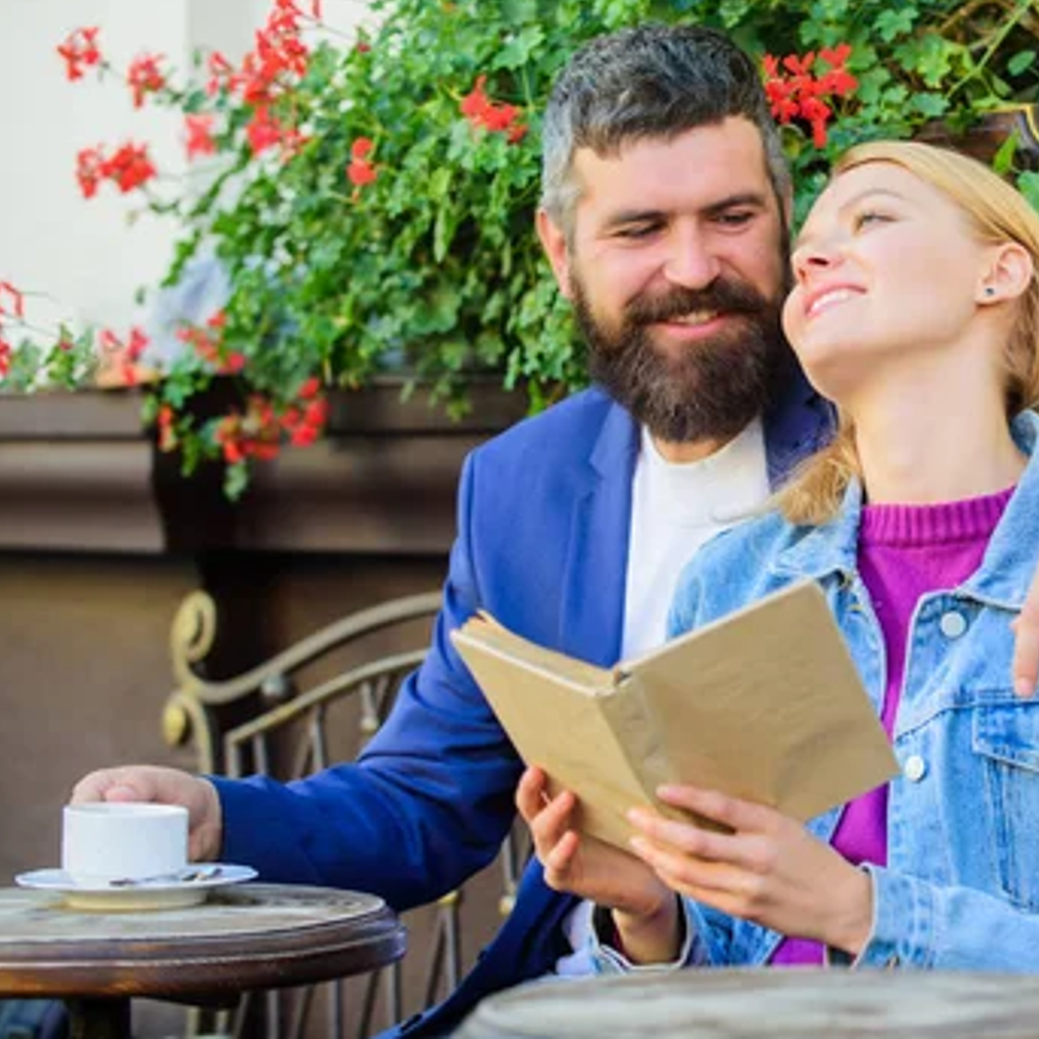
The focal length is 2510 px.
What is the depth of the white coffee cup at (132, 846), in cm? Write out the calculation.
Edges: (61, 842), (188, 842)
Actual size ≈ 13.1 cm
Size in pixels = 188 - 61 = 127 px
Depth = focal length × actual size / size in pixels = 2510 × 13.1 / 127 = 258.9 cm
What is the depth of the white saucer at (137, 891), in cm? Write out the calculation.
Edges: (16, 884), (256, 878)
Actual size ≈ 24.8 cm
Size in pixels = √((256 - 16)² + (884 - 878)²) = 240 px
Depth = focal length × actual size / size in pixels = 2510 × 24.8 / 240 = 259.4 cm
